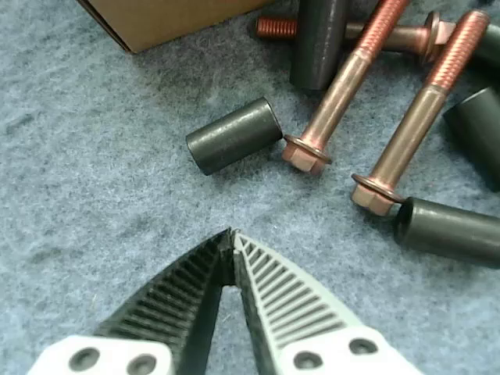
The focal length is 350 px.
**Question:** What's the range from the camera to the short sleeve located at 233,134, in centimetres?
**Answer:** 13.0

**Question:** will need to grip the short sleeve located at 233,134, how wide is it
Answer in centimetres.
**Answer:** 1.7

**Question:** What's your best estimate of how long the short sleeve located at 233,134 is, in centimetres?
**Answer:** 3.4

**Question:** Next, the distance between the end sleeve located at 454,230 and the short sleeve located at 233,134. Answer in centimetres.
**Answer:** 8.2

